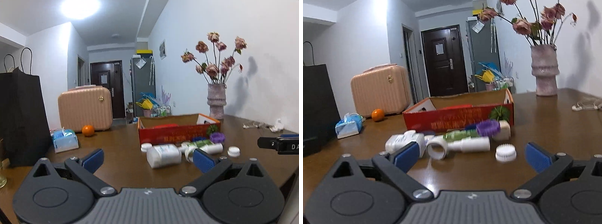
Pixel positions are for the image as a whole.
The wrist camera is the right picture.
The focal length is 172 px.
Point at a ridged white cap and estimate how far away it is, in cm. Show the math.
Pixel: (505, 151)
Edges: (495, 154), (516, 151)
Apparent size = sqrt((516 - 495)^2 + (154 - 151)^2) = 21 px
Physical size: about 4.1 cm
Distance from the camera = focal length * physical size / apparent size = 172 * 4.1 / 21 = 33.6 cm
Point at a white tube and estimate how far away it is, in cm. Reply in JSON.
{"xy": [460, 145], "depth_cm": 36.6}
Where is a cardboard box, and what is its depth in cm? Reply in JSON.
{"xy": [459, 118], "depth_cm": 48.2}
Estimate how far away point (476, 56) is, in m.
3.30
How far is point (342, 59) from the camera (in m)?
2.71
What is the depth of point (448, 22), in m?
4.75
